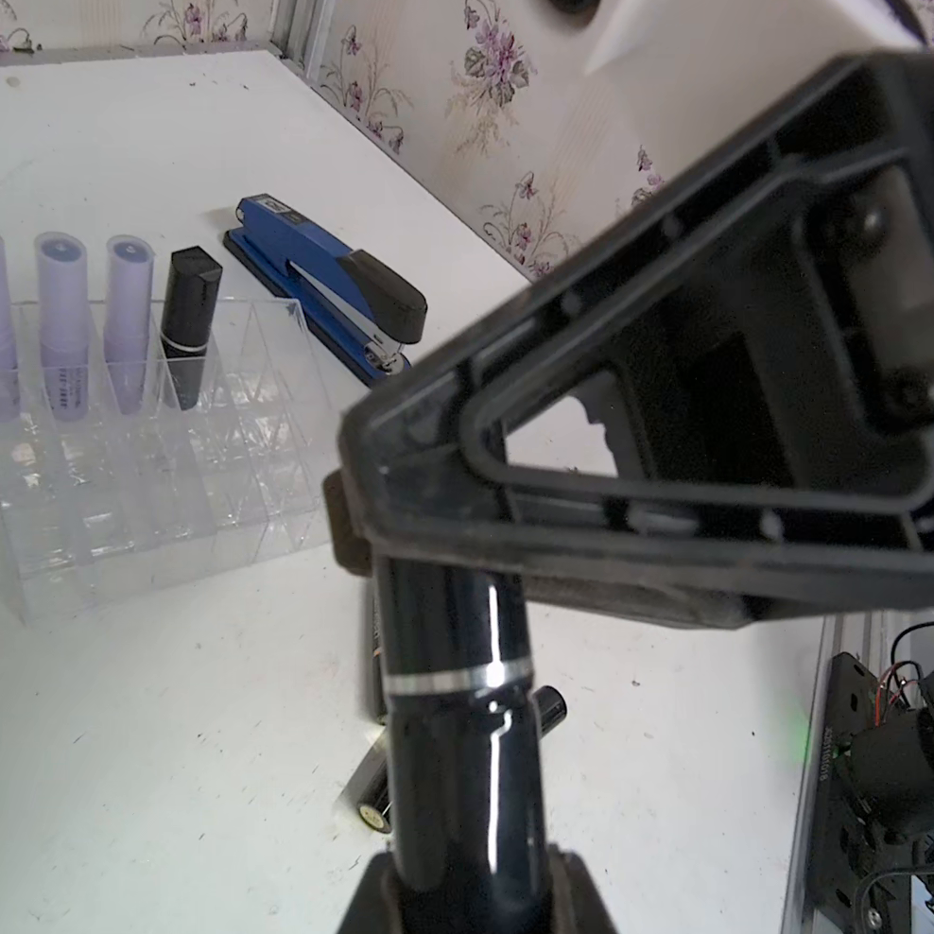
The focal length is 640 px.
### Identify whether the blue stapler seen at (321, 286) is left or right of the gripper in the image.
left

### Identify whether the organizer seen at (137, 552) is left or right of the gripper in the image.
left

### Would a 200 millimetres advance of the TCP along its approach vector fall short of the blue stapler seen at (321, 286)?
Yes

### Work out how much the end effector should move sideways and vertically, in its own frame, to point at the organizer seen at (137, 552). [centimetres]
16.0 left and 5.7 down

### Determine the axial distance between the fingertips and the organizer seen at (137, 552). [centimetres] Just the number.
19.6

